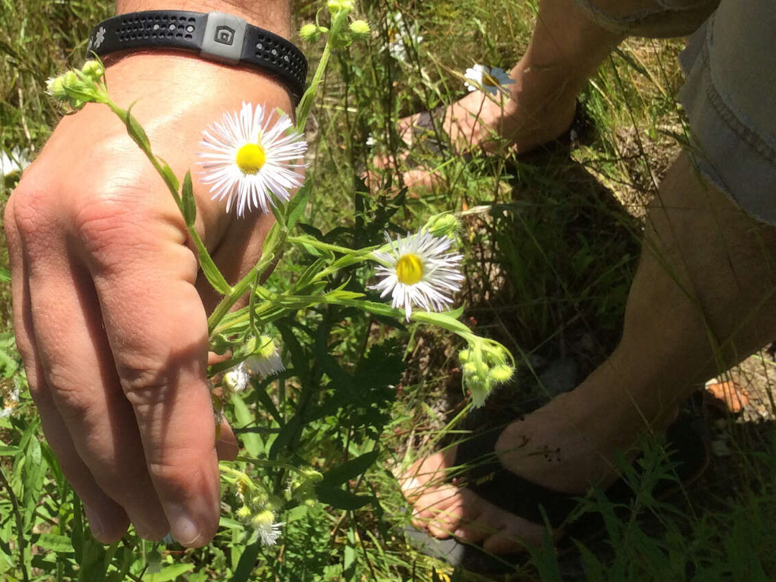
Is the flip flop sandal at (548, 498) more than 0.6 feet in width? nope
